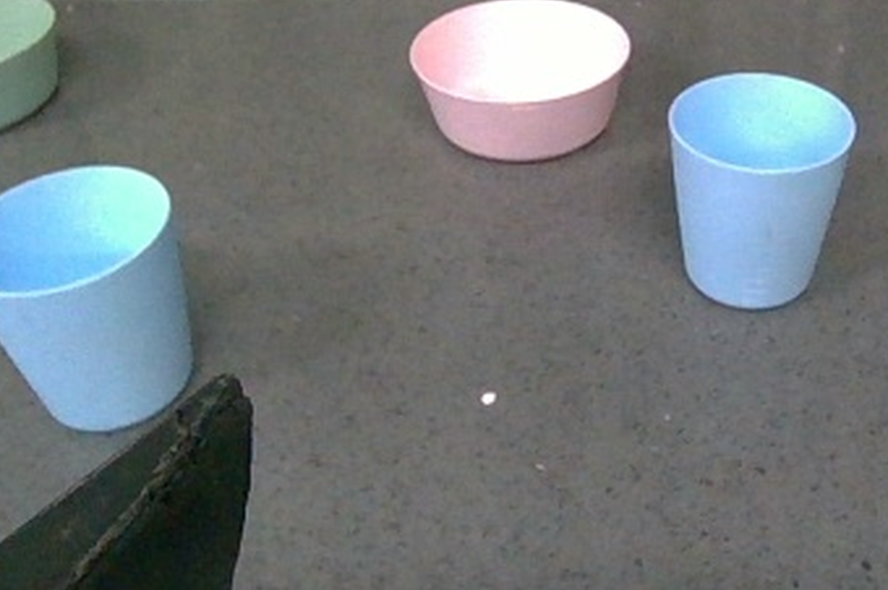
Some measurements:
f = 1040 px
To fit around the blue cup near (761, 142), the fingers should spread 7 cm.
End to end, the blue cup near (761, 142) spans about 10 cm.
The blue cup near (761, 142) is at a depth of 48 cm.
